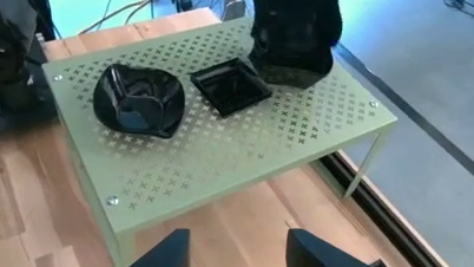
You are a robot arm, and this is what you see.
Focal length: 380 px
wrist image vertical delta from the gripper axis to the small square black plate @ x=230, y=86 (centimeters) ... up by 0.4
